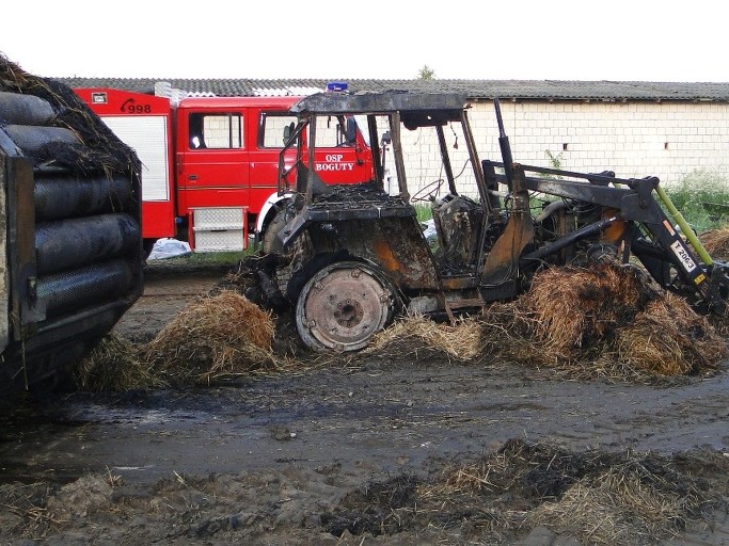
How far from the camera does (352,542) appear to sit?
164 inches

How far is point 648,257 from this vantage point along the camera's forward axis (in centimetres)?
881

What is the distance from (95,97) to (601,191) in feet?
27.7

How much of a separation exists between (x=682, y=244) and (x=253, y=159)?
703cm

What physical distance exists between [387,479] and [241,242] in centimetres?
907

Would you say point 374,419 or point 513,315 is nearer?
point 374,419

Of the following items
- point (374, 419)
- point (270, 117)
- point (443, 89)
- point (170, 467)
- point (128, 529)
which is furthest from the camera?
point (443, 89)

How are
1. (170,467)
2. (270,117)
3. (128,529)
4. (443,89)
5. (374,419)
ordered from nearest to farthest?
(128,529)
(170,467)
(374,419)
(270,117)
(443,89)

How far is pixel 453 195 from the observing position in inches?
349

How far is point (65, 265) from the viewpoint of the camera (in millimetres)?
5269

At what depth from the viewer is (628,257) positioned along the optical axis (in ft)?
27.5

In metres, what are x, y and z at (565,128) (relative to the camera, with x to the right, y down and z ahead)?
(4.82, -3.48, 21.72)

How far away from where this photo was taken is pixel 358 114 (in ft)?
26.8

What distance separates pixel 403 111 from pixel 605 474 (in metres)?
4.35

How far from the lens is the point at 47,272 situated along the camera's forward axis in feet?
16.7

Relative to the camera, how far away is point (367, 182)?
9.36m

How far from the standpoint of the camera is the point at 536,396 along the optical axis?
6.74 metres

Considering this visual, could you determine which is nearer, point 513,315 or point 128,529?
point 128,529

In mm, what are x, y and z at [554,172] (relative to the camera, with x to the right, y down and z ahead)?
(1793, -952, 8530)

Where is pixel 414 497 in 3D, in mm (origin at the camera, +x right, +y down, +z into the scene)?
(260, 1165, 4673)

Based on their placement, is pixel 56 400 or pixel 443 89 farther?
pixel 443 89

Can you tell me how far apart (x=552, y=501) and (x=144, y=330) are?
588 cm

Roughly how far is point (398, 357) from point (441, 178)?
7.06ft
